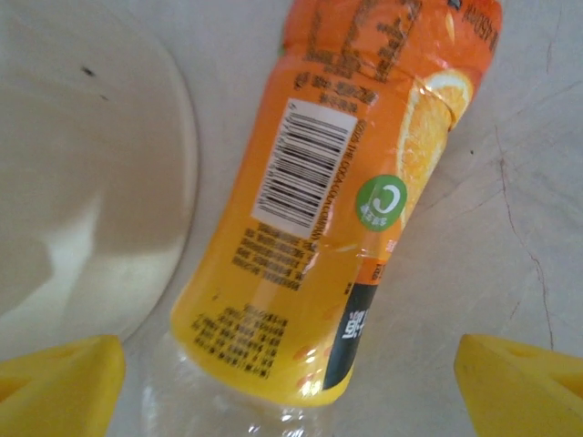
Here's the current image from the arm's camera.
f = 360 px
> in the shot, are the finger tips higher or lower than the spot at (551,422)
higher
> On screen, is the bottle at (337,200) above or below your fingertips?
above
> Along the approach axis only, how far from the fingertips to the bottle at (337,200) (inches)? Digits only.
0.6
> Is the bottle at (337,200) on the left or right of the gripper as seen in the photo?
right
